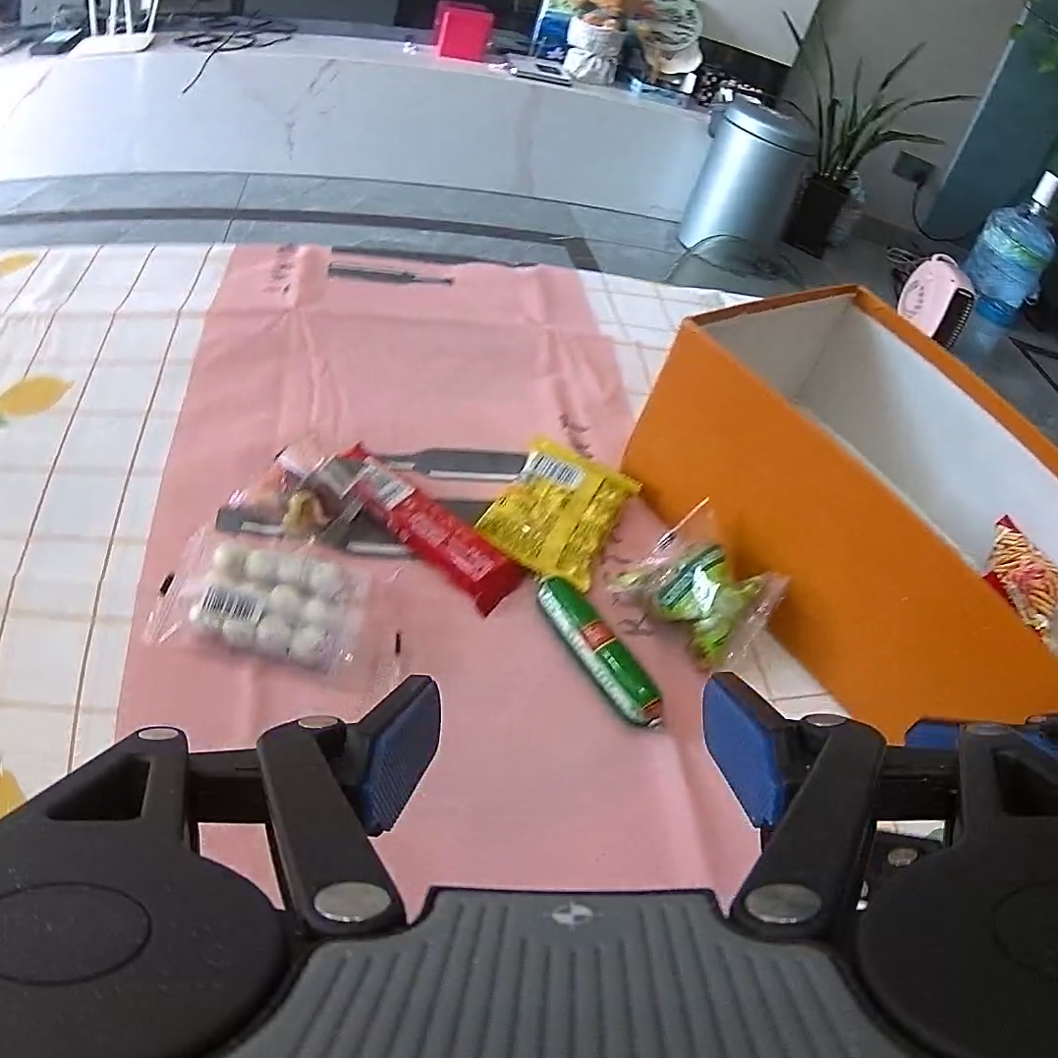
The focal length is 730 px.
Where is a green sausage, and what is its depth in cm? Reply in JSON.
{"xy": [598, 655], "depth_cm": 33.3}
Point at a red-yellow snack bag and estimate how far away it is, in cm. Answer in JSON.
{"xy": [1030, 582], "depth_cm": 41.1}
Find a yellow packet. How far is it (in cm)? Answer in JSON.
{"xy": [554, 513], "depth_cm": 39.5}
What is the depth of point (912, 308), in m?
1.786
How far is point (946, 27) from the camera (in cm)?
171.0
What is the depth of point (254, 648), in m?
0.294
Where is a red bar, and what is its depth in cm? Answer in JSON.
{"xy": [441, 537], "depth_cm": 36.0}
